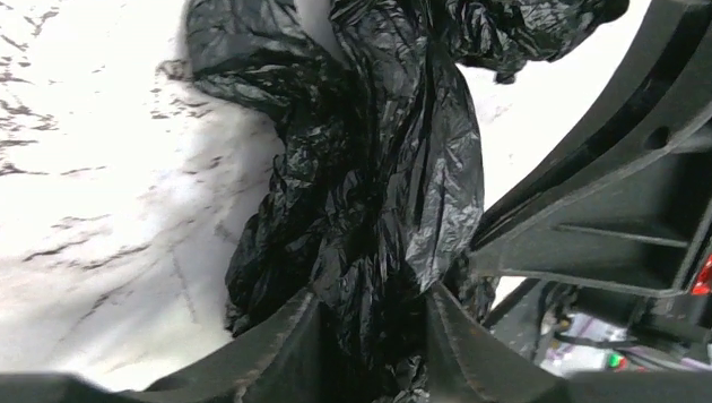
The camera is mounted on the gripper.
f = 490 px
The spot at pixel (329,382) lies at roughly 14.0 cm from the camera.
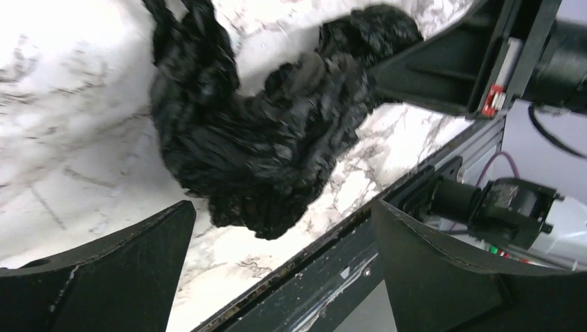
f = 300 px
The spot at pixel (114,309) lies at roughly 8.3 cm from the camera.
